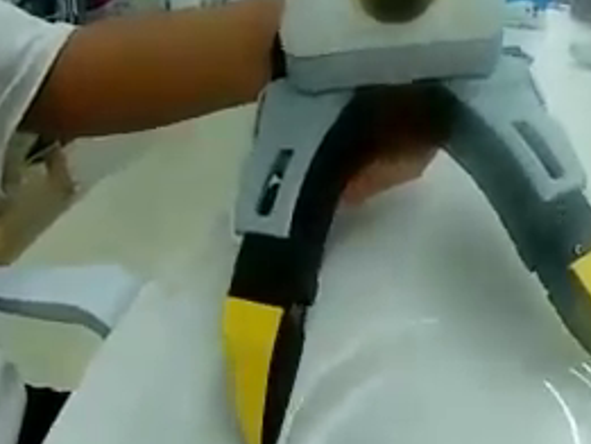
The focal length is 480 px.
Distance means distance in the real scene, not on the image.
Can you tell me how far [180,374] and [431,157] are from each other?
13.4 cm

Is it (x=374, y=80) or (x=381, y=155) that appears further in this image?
(x=381, y=155)

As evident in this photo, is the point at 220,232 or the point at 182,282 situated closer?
the point at 182,282

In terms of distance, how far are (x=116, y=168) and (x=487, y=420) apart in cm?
322.6

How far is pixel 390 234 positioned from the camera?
0.229m

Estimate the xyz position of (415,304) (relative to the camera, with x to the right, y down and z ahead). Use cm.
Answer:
(4.7, 3.3, 18.3)

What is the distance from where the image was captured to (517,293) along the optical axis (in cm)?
17.5

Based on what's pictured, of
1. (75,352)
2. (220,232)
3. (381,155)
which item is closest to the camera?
(381,155)

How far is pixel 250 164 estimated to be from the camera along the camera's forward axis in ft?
0.557

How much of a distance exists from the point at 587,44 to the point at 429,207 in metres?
0.436

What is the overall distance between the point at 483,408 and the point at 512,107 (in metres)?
0.106

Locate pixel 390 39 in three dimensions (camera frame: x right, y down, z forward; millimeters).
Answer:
(26, -58, 143)

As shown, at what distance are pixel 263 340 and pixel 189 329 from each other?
2.68 inches

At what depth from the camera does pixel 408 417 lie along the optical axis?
5.43 inches

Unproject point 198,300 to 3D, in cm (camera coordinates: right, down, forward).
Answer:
(-4.6, 3.3, 21.4)

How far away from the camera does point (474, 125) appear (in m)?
0.160

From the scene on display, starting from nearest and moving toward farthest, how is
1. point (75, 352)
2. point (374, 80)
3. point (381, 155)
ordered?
point (374, 80)
point (381, 155)
point (75, 352)

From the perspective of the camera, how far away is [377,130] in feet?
0.597

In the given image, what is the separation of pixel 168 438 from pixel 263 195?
0.291 feet

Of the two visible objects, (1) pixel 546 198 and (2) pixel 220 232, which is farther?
(2) pixel 220 232

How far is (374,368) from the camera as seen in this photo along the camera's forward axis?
15.9cm

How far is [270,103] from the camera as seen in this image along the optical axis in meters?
0.177

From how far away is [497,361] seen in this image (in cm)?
14.9
